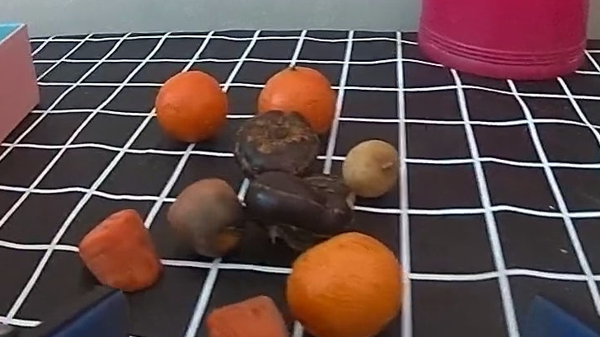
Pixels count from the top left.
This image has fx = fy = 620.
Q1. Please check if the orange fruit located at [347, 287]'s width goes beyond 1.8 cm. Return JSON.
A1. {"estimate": true}

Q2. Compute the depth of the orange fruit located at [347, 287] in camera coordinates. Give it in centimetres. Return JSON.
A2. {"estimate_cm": 19.0}

